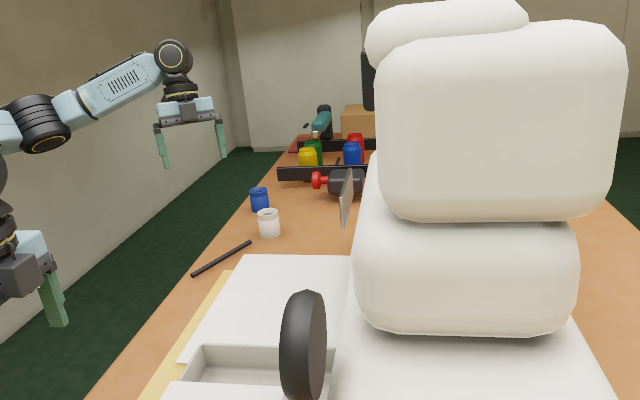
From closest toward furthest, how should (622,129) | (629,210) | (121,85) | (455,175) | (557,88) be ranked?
1. (557,88)
2. (455,175)
3. (121,85)
4. (629,210)
5. (622,129)

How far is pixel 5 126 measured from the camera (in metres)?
0.863

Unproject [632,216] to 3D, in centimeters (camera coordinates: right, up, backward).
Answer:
(182.8, -9.7, -274.0)

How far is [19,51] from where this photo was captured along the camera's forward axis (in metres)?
2.225

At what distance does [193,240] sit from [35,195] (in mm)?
921

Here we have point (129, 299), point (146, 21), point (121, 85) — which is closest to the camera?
point (121, 85)

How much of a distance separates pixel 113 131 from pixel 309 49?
6.849 ft

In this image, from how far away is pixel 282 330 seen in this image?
19.67 inches

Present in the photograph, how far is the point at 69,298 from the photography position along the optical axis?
2408 mm

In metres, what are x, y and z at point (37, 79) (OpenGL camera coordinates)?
(-1.406, 0.600, -2.331)

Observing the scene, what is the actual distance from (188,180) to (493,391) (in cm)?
368.6

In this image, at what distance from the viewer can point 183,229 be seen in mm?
3116

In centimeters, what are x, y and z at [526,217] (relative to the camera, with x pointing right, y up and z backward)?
(23.2, -2.0, -52.7)

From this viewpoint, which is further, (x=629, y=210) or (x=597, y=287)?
(x=629, y=210)

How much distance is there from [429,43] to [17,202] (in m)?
2.304

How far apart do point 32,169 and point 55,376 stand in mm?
1016

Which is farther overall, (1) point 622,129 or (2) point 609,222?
(1) point 622,129

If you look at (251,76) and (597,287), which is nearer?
(597,287)

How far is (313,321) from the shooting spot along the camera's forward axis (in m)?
0.517

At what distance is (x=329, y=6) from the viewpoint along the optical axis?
4181 mm

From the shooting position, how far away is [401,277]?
55.2 cm

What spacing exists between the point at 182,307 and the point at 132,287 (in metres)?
1.737

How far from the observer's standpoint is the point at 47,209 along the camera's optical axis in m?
2.379
